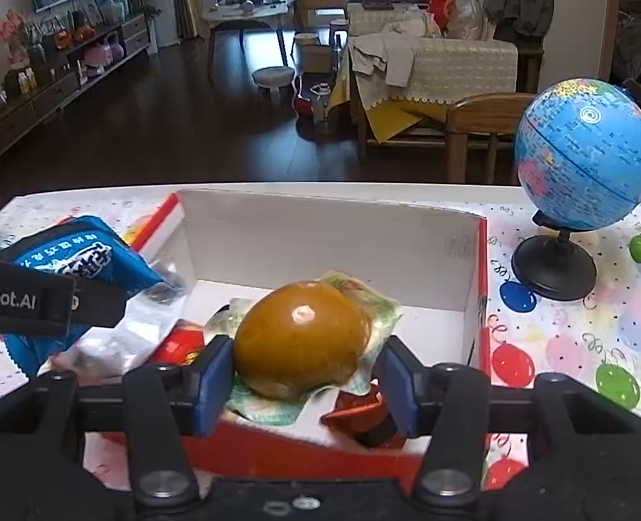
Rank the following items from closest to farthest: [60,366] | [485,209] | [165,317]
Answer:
[60,366] < [165,317] < [485,209]

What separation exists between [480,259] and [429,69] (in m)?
1.66

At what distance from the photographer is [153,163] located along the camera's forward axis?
7.670 feet

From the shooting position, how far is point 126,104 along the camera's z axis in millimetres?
3055

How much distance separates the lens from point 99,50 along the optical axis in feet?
10.41

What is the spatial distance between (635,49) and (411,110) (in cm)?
206.5

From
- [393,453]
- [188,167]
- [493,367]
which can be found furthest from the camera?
[188,167]

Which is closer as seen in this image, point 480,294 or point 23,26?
point 480,294

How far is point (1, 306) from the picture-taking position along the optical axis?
0.346ft

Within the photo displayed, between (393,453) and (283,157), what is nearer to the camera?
(393,453)

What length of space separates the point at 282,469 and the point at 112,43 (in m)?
4.03

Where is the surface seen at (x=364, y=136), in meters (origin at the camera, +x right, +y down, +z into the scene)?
(0.192, -0.537, 2.040)

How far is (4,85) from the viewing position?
95.76 inches

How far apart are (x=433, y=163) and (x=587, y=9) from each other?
1.01 m

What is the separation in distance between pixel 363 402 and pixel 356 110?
1.86 meters

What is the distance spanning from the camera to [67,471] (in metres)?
0.06

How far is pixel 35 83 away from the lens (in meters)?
2.57

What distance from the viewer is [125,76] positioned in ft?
11.82

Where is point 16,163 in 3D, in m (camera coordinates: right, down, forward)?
(-1.838, -0.564, 2.444)

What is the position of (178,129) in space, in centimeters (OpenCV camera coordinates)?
(-82.7, -76.2, 264.6)

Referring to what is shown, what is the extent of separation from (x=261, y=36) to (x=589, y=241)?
163.97 inches

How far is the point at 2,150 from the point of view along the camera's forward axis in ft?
7.32

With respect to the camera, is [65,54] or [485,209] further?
[65,54]
